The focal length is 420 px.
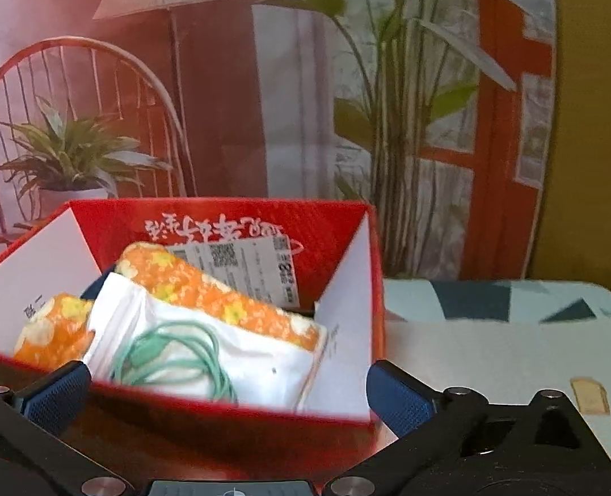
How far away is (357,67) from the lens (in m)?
0.496

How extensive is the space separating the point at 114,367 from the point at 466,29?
521mm

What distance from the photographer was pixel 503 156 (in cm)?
51.9

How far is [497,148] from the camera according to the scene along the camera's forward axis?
516 millimetres

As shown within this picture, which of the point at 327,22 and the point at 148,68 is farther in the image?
the point at 148,68

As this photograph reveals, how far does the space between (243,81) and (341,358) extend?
401mm

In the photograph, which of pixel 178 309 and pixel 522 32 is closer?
pixel 178 309

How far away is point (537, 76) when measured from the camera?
459 millimetres

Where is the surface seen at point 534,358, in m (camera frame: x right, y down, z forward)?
(0.231, 0.104, 0.364)

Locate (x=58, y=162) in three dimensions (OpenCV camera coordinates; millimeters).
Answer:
(-399, -145, 598)

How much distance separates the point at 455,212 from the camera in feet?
1.848

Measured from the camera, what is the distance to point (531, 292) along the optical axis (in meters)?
0.470

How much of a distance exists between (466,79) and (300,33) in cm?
21.5

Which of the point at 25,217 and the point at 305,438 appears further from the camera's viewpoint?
the point at 25,217

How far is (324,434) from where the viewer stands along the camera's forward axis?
16.9cm

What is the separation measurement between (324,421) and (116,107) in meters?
0.547

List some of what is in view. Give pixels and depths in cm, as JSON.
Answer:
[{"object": "printed backdrop", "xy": [193, 38], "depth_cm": 49.2}, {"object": "red box", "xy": [193, 410], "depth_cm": 17.3}, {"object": "orange floral pouch", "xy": [221, 299], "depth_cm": 30.7}, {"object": "bench", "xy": [505, 344], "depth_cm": 38.6}, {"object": "white label", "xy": [244, 265], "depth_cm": 39.7}]

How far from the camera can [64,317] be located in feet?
0.832
